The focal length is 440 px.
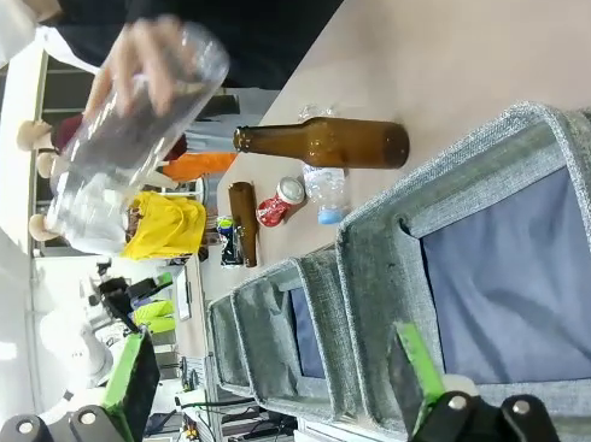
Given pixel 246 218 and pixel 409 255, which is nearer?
pixel 409 255

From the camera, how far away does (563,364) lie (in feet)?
0.945

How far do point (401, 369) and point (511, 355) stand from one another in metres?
0.279

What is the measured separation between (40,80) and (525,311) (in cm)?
665.2

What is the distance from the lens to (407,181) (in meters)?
0.345

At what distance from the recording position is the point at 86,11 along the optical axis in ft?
2.004

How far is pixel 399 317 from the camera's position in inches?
18.21

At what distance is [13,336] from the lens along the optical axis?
3.892 meters

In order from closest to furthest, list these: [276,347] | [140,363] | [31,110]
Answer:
1. [140,363]
2. [276,347]
3. [31,110]

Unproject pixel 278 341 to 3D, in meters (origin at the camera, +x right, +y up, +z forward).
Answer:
(-0.030, -0.220, 0.781)

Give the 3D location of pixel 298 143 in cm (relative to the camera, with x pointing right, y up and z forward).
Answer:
(0.3, 7.7, 43.4)

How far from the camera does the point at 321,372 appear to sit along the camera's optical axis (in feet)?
2.248

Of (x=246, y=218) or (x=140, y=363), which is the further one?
(x=246, y=218)

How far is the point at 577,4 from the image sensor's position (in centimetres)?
25.8

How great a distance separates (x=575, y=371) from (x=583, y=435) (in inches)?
2.36

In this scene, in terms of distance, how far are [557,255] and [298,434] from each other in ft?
3.212

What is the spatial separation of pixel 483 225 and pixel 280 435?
2.379m

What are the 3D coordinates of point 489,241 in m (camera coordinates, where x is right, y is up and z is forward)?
(0.173, -0.018, 0.366)

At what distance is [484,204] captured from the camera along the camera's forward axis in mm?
366

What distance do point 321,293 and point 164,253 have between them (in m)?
2.212

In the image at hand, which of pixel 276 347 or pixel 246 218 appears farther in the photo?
pixel 246 218

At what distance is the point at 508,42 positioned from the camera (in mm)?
331

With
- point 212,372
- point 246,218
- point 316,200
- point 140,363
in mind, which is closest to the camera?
point 140,363
